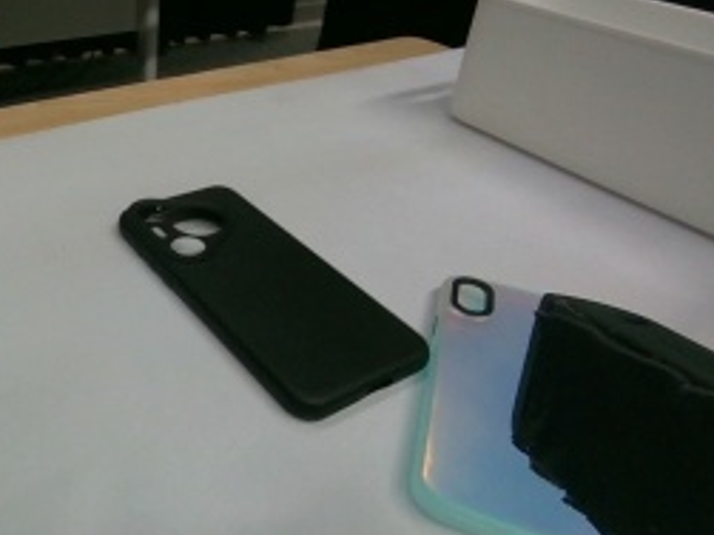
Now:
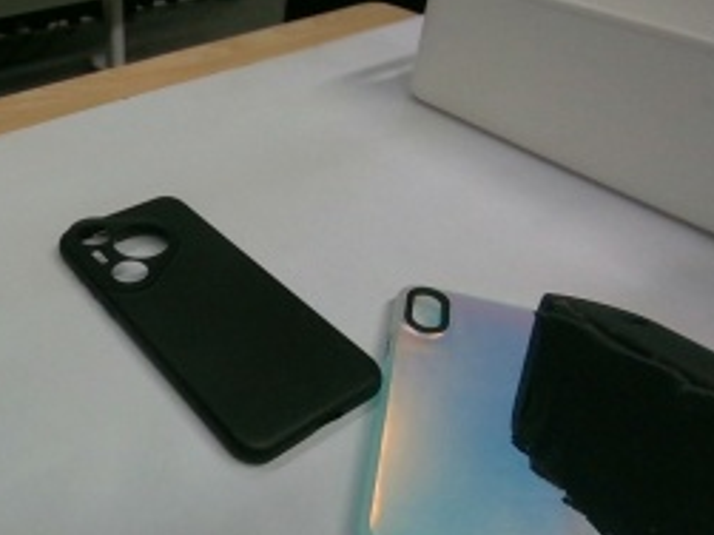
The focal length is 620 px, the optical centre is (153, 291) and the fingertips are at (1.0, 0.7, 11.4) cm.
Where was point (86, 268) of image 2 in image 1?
[145, 242]
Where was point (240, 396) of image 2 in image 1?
[296, 359]
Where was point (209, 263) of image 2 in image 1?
[262, 243]
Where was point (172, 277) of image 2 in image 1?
[227, 253]
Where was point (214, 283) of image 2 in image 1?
[268, 261]
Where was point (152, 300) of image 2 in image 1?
[209, 271]
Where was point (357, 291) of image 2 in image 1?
[403, 280]
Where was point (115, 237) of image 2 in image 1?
[172, 218]
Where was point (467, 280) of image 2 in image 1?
[509, 275]
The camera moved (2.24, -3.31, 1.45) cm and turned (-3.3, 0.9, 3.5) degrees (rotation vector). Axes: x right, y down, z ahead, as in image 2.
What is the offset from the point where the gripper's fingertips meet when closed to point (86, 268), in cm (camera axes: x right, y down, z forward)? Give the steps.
Match in image 1: (145, 242)
Lens distortion: small
Without the rotation = (145, 242) rotated by (3.3, -0.9, -3.5) degrees = (131, 207)
Shift in y = 207 − 268 = -61 px
Pixels from centre = 207 − 291 = -84 px
Depth = (focal length × move down − pixels from centre × move ahead) ÷ shift = (620 × (-3.31) − (-84) × 1.45) ÷ (-61) = (-2052.2 − (-121.8)) ÷ (-61) = -1930.4 ÷ (-61) = 31.6 cm
Right of the camera = (x − centre x) × depth ÷ focal length = (86 − 153) × 31.6 ÷ 620 = -3.4 cm
Down from the camera = (y − centre y) × depth ÷ focal length = (268 − 291) × 31.6 ÷ 620 = -1.2 cm
Offset = (right, down, depth) − fingertips = (-3.4, -1.2, 31.6) − (1.0, 0.7, 11.4) = (-4.4, -1.9, 20.2) cm
Would closing now pinch that exact spot? no
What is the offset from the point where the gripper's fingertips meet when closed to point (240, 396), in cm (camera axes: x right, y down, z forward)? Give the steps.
Match in image 1: (296, 359)
Lens distortion: small
Without the rotation = (296, 359) rotated by (3.3, -0.9, -3.5) degrees = (288, 314)
Shift in y = 314 − 396 = -82 px
Pixels from centre = 314 − 291 = 23 px
Depth = (focal length × move down − pixels from centre × move ahead) ÷ shift = (620 × (-3.31) − 23 × 1.45) ÷ (-82) = (-2052.2 − 33.35) ÷ (-82) = -2085.55 ÷ (-82) = 25.4 cm
Right of the camera = (x − centre x) × depth ÷ focal length = (240 − 153) × 25.4 ÷ 620 = 3.6 cm
Down from the camera = (y − centre y) × depth ÷ focal length = (396 − 291) × 25.4 ÷ 620 = 4.3 cm
Offset = (right, down, depth) − fingertips = (3.6, 4.3, 25.4) − (1.0, 0.7, 11.4) = (2.6, 3.6, 14.0) cm
Would closing now pinch that exact spot? no
